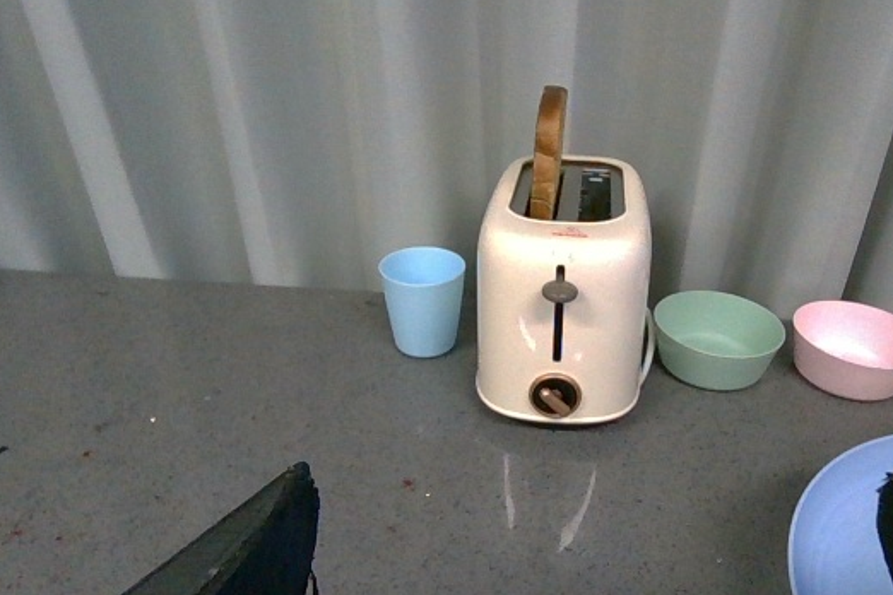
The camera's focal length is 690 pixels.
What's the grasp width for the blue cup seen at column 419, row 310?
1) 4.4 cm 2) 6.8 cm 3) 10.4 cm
2
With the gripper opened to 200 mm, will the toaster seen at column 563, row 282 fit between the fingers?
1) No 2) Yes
2
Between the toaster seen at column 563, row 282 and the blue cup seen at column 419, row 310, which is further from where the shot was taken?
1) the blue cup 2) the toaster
1
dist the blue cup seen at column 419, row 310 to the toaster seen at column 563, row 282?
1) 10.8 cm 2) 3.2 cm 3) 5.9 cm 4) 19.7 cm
4
